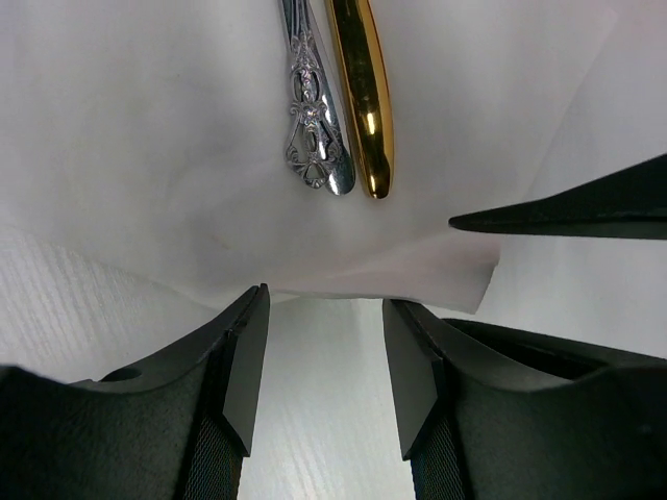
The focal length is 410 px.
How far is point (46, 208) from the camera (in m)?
0.131
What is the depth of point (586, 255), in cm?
21.8
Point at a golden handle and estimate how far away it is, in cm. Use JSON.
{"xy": [350, 16], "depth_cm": 14.8}
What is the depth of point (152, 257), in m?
0.145
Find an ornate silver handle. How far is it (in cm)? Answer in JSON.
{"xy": [316, 151], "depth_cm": 15.6}
